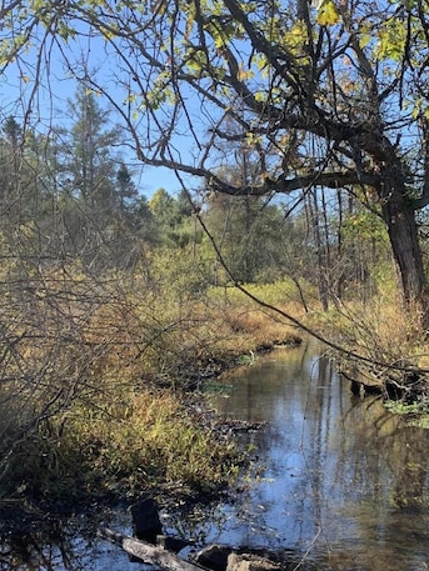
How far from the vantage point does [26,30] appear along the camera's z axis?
335cm

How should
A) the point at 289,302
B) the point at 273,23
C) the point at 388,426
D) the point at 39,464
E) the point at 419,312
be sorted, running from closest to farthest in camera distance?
the point at 273,23
the point at 39,464
the point at 388,426
the point at 419,312
the point at 289,302

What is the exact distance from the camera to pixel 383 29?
4.01 meters

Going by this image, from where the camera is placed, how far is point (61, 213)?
606 cm

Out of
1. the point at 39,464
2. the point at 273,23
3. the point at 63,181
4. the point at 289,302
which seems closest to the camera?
the point at 273,23

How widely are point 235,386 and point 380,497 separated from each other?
7462 mm

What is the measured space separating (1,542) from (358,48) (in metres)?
5.15

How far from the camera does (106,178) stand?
17.2 ft

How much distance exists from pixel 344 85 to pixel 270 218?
0.98 m

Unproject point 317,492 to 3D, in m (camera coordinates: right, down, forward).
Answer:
(1.18, 2.38, 8.00)

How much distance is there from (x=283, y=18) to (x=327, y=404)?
10.2m

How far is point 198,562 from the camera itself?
582cm

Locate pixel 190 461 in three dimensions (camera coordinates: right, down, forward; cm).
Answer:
(-27, 207, 827)

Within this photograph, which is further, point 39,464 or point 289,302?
point 289,302

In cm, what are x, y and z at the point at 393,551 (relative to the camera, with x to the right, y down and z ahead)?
(159, 238, 617)

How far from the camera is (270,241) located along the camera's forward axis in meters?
5.95

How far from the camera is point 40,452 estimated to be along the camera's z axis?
25.6 ft

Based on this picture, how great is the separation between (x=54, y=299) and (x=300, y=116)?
159 inches

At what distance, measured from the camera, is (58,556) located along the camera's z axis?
6.25 m

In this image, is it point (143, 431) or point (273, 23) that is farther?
point (143, 431)

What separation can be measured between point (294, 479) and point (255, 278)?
3.85 m

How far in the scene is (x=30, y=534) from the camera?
6.66 metres

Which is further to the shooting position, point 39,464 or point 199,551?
point 39,464
